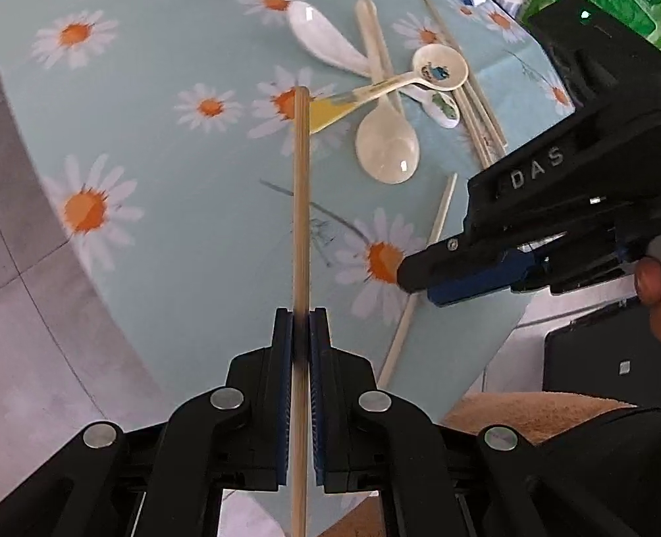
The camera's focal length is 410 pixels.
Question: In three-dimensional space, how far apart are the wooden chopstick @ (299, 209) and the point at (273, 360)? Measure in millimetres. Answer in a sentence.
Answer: That's roughly 54 mm.

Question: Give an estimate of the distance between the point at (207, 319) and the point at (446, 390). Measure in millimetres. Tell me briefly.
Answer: About 128 mm, straight-line.

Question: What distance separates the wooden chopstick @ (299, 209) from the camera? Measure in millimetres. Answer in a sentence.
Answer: It's roughly 132 mm from the lens.

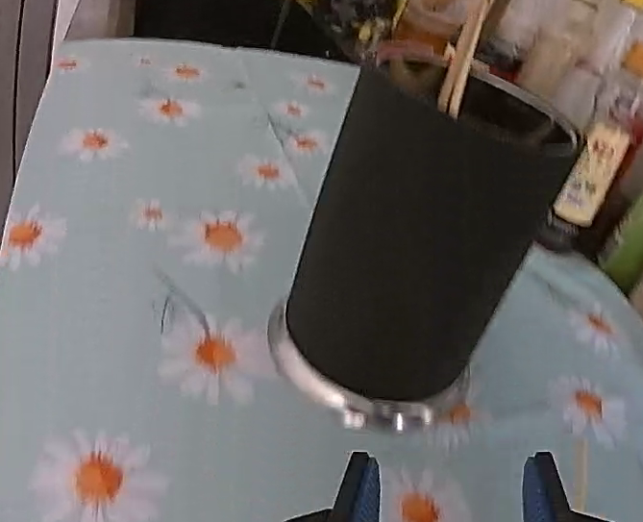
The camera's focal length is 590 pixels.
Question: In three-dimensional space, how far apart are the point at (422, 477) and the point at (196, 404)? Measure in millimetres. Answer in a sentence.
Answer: That's roughly 118 mm.

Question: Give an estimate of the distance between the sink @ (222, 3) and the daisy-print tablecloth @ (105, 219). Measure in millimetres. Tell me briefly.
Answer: About 804 mm, straight-line.

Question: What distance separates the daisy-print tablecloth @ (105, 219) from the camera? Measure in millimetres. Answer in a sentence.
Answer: It's roughly 385 mm from the lens.

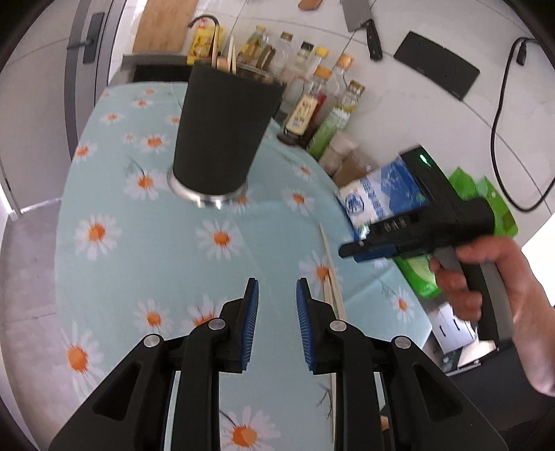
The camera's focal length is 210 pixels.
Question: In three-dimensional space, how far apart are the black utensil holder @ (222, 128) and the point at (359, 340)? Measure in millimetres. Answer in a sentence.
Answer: That's roughly 208 mm.

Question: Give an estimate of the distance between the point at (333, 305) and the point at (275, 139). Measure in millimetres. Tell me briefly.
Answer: About 382 mm, straight-line.

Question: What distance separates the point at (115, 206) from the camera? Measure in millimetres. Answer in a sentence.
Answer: It's roughly 201 mm from the lens.

